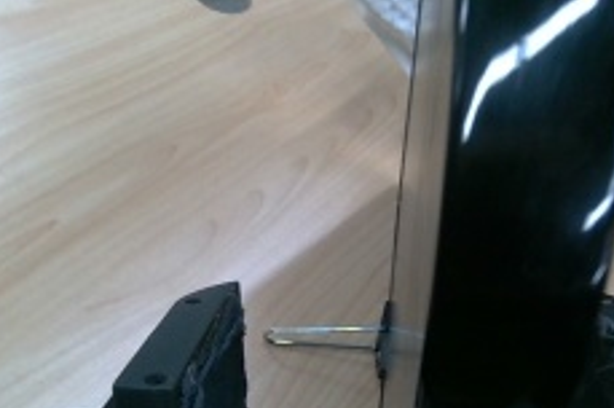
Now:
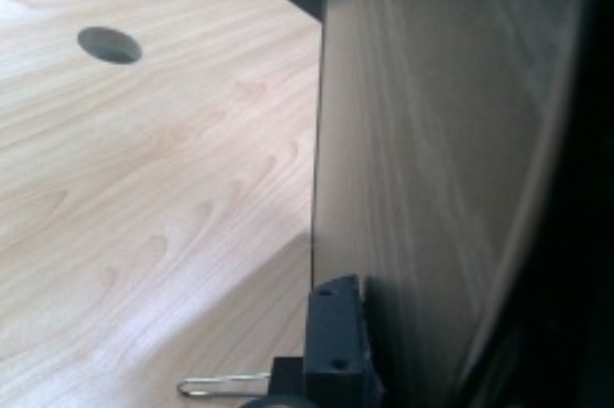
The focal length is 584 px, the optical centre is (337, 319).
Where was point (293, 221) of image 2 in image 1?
[384, 177]
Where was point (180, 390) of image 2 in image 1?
[267, 338]
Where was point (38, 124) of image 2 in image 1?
[155, 78]
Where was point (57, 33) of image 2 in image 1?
out of view
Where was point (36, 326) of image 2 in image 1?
[147, 271]
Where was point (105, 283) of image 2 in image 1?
[207, 234]
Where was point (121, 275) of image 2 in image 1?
[222, 227]
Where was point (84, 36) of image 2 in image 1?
out of view
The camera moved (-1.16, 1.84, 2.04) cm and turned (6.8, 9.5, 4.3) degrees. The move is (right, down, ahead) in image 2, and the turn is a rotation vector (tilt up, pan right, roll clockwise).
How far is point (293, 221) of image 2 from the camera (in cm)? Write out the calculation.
In image 1: (384, 177)
Lens distortion: small
With the camera's turn undone = (384, 177) rotated by (-6.8, -9.5, -4.3) degrees = (279, 249)
Parallax in y = 249 - 221 = 28 px
Pixels from centre = 249 - 319 = -70 px
Depth = (focal length * move down - pixels from centre * move ahead) / parallax = (584 * 1.84 - (-70) * 2.04) / 28 = (1074.56 - (-142.8)) / 28 = 1217.36 / 28 = 43.5 cm
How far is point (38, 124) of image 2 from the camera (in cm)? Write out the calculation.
In image 1: (155, 78)
Lens distortion: small
With the camera's turn undone = (155, 78) rotated by (-6.8, -9.5, -4.3) degrees = (36, 160)
Parallax in y = 160 - 124 = 36 px
Pixels from centre = 160 - 319 = -159 px
Depth = (focal length * move down - pixels from centre * move ahead) / parallax = (584 * 1.84 - (-159) * 2.04) / 36 = (1074.56 - (-324.36)) / 36 = 1398.92 / 36 = 38.9 cm
